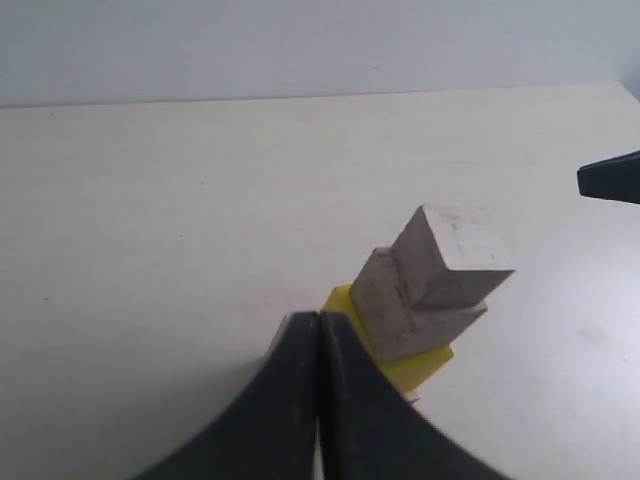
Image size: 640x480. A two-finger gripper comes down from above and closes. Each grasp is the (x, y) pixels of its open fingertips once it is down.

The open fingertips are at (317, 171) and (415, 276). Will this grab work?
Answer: No

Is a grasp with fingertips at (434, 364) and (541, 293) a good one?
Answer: No

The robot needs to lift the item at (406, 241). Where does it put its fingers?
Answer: [[378, 231], [494, 321]]

